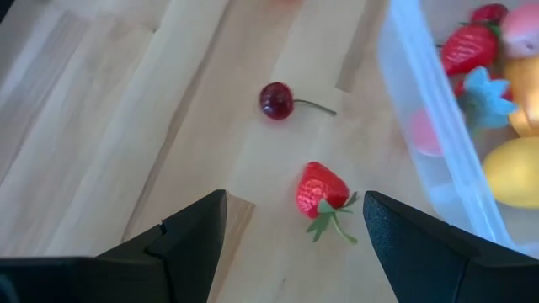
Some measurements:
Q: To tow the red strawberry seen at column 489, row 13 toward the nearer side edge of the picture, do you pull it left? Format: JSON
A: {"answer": "no"}
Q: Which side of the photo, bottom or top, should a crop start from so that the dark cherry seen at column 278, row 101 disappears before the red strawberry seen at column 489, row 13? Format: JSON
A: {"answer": "bottom"}
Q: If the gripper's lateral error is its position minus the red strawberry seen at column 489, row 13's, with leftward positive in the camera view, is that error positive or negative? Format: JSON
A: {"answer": "positive"}
